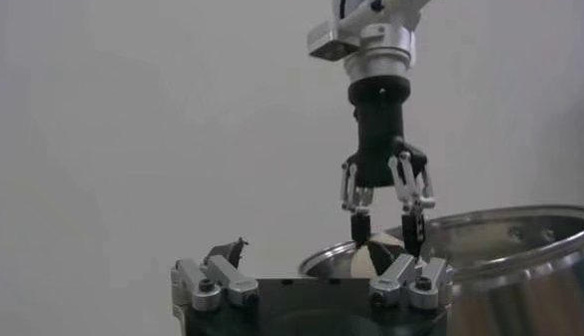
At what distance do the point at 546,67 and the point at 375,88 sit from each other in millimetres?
774

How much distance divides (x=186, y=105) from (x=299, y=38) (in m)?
0.259

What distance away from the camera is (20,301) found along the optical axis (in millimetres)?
494

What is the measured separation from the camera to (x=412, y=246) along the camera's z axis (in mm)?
295

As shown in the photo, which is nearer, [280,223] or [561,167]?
[280,223]

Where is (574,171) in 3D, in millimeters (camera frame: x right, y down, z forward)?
(702, 10, 815)

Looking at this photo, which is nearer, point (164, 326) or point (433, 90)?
point (164, 326)

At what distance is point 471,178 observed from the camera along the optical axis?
73.6 centimetres

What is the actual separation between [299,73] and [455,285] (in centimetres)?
50.7

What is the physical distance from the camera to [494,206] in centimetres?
74.3

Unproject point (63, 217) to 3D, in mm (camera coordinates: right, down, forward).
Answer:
(-365, 80, 516)

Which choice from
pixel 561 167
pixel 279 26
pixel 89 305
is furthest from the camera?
pixel 561 167

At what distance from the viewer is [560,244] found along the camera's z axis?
0.224m

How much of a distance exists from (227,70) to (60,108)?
28.1cm

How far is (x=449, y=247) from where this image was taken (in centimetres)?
44.6

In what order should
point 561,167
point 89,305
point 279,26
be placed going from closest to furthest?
point 89,305 → point 279,26 → point 561,167

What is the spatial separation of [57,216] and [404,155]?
0.530 metres

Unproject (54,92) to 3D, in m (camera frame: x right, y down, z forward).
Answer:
(-0.385, -0.123, 0.523)

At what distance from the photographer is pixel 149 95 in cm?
56.4

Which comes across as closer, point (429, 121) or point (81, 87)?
point (81, 87)

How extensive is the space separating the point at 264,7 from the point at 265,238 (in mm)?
442

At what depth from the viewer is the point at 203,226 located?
0.574 meters

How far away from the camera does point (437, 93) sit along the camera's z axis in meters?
0.737
